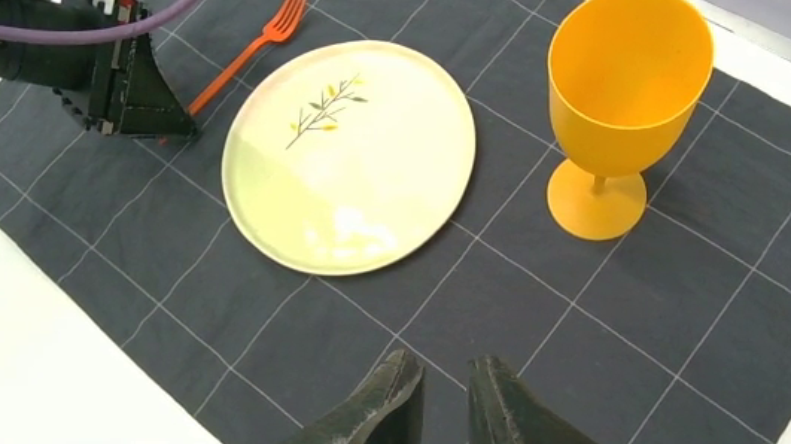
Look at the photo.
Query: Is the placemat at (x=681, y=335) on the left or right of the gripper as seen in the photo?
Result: Right.
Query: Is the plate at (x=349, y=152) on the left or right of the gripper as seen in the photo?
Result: Left.
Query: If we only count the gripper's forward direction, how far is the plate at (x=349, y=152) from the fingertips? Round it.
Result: 31 centimetres.
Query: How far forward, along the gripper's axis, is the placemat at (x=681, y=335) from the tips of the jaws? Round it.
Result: 16 centimetres.
